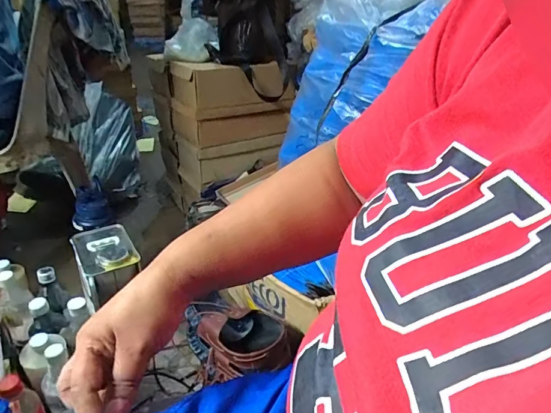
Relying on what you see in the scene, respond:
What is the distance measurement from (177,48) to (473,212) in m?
1.123

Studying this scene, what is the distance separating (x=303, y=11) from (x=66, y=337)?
3.140 feet

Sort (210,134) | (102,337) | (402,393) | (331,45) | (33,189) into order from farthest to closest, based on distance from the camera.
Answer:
(33,189)
(210,134)
(331,45)
(102,337)
(402,393)

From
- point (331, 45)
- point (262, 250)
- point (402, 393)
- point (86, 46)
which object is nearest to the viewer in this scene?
point (402, 393)

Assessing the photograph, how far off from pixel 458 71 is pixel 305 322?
2.043 feet

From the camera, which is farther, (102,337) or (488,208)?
(102,337)

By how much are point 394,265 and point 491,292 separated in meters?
0.042

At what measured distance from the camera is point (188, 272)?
330mm

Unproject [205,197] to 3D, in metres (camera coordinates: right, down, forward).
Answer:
(-0.198, -0.025, 1.143)

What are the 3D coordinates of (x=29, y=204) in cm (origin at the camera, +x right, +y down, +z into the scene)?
(-81.4, -0.5, 132.9)

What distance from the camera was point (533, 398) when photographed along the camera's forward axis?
0.399 feet

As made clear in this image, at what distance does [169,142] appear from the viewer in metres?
1.226

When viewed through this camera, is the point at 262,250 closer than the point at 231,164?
Yes

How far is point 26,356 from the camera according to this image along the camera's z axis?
0.711 meters

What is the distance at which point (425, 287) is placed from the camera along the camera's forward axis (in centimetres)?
16.9

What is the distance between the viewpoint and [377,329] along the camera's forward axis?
0.587 feet

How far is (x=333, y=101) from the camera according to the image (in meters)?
0.719

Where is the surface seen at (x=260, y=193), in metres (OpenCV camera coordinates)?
(-0.014, -0.012, 0.362)

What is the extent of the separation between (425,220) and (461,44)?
0.104m

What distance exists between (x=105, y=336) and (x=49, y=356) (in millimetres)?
449

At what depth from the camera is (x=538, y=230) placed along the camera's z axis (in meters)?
0.154

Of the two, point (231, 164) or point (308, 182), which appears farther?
point (231, 164)

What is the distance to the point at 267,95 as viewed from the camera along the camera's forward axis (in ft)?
3.711
